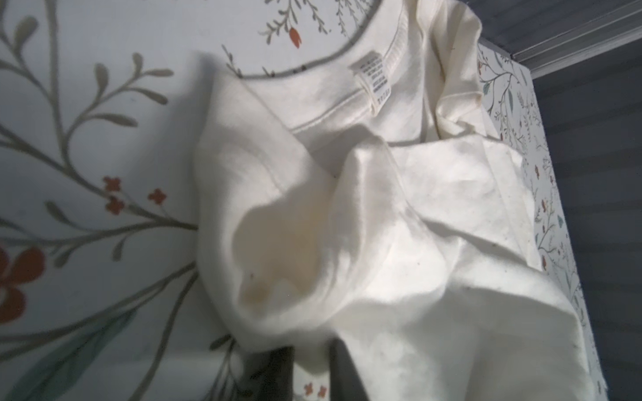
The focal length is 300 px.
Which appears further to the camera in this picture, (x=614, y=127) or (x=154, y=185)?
(x=614, y=127)

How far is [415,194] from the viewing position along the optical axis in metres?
0.16

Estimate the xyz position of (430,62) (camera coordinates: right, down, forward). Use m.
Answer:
(0.073, -0.086, 0.199)

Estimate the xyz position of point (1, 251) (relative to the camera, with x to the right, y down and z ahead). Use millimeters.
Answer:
(-65, 10, 59)

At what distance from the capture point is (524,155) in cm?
34.7

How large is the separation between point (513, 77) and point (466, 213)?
0.29m

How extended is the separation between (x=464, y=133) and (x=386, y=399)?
0.15m

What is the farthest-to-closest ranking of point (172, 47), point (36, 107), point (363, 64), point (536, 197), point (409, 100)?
point (536, 197)
point (409, 100)
point (363, 64)
point (172, 47)
point (36, 107)

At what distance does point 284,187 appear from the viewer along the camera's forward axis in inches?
3.97

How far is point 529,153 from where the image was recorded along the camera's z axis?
1.196 feet

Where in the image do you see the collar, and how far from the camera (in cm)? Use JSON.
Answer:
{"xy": [385, 47], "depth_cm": 16.9}

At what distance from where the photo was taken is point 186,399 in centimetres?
7.9

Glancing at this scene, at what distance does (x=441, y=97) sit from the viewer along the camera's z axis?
0.634ft

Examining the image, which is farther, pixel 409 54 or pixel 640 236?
pixel 640 236

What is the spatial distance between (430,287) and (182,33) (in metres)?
0.14

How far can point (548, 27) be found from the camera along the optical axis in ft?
1.32

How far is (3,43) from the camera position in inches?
2.45
